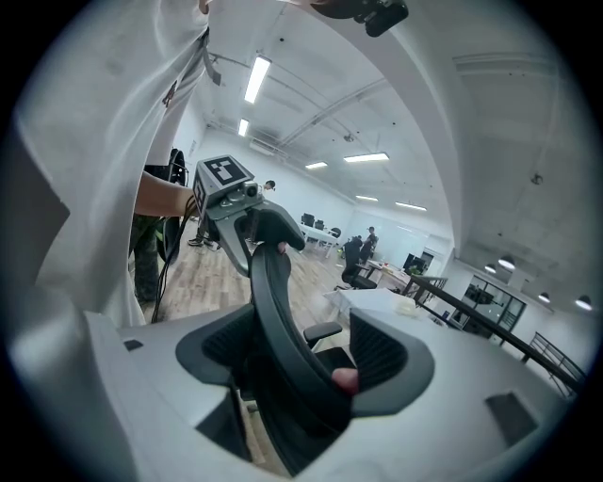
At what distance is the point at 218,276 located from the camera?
64.53 inches

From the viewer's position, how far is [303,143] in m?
4.38

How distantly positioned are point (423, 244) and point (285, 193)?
555.4 cm

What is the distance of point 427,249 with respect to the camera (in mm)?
4341

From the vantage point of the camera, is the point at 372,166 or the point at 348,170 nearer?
the point at 372,166

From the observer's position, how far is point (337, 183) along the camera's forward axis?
589.2cm

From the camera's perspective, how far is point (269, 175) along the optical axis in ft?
16.09

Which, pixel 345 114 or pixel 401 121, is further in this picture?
pixel 345 114

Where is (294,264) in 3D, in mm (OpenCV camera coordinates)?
(-204, 526, 3098)

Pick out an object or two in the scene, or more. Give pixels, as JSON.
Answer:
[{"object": "backrest", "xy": [268, 301]}]

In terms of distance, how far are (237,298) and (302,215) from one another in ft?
15.42

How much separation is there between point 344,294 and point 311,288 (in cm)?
147.8

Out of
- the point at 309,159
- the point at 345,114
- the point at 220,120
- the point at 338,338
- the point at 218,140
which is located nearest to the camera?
the point at 338,338

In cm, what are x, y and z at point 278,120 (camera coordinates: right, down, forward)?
(-68.2, -321.8, 316.3)

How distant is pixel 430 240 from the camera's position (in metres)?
4.32

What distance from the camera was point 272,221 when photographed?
248mm

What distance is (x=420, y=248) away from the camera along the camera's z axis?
14.556ft

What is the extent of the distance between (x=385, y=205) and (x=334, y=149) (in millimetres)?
3107
